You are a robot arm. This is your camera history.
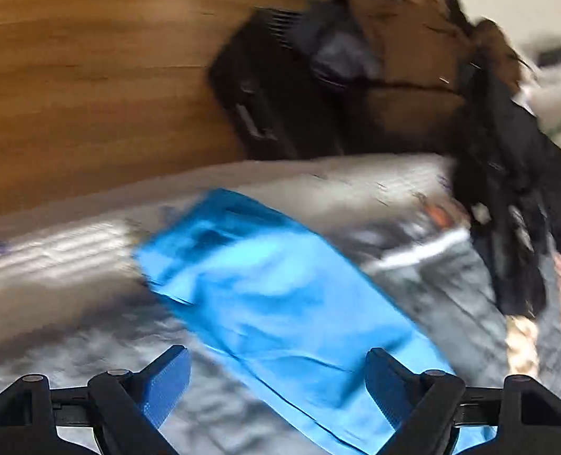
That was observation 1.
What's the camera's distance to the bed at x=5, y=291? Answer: 22 cm.
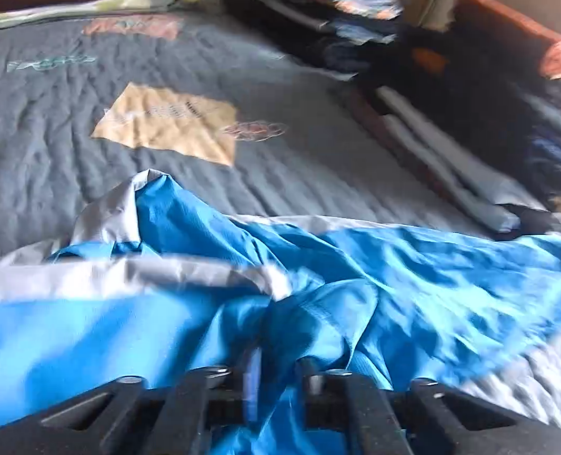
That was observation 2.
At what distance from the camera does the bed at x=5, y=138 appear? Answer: 37 cm.
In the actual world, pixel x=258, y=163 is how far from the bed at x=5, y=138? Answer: 31 cm.
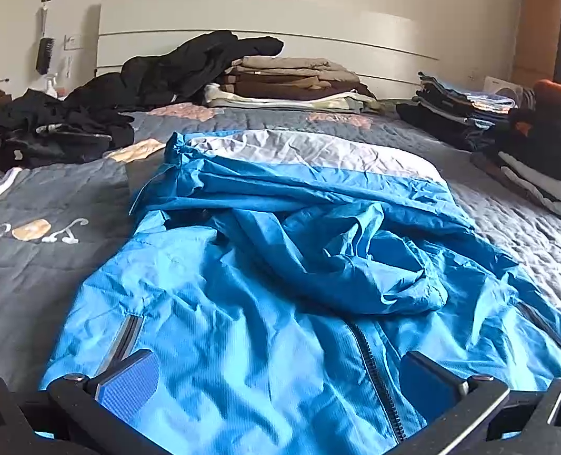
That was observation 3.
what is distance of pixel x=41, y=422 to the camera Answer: 7 cm.
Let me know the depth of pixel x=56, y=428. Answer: 8 cm.
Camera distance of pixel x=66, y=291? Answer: 37 cm.
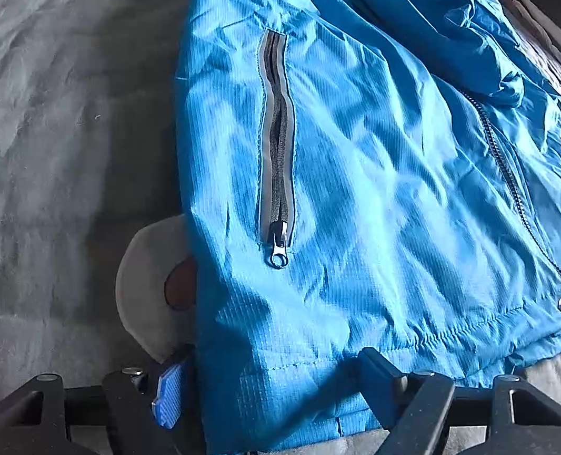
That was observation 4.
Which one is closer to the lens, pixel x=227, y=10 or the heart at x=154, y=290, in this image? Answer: The heart at x=154, y=290.
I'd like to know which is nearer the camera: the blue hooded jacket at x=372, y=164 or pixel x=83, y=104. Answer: Pixel x=83, y=104.
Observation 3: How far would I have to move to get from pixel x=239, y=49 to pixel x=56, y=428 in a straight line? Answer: 151 cm.
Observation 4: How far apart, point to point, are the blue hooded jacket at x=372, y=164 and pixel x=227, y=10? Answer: 13 cm.
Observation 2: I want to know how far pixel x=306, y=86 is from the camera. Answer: 74 cm.
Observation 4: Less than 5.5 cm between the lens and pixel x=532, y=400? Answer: No.
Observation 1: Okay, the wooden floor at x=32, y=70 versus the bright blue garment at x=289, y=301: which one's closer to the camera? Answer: The bright blue garment.
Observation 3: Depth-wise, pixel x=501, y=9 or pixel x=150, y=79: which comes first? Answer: Pixel x=150, y=79.
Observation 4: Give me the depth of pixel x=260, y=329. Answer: 13 cm.
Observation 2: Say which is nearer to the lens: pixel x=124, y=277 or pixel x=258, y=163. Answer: Pixel x=124, y=277.
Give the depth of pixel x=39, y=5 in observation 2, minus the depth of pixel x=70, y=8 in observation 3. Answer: -82 cm.
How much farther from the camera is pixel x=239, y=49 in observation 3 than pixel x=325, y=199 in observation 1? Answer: 95 cm.
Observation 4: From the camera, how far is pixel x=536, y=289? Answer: 23 cm.
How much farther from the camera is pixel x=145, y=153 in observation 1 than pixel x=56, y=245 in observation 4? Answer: 67 cm.
